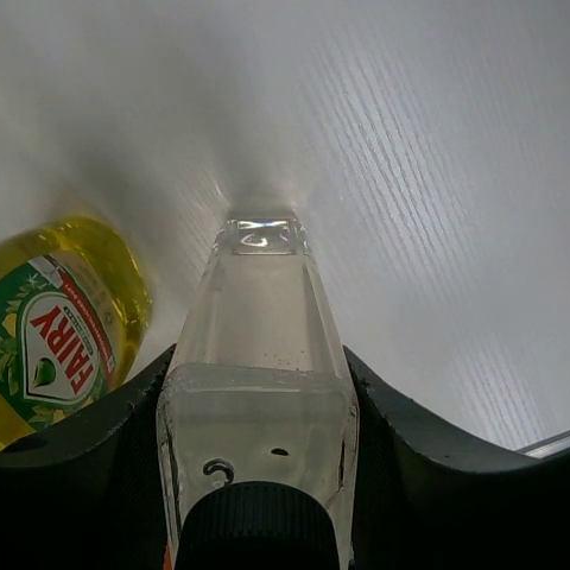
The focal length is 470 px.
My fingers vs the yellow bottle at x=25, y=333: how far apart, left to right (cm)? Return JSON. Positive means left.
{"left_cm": 8.4}
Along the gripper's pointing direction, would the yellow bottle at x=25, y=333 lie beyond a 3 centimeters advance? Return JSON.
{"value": false}
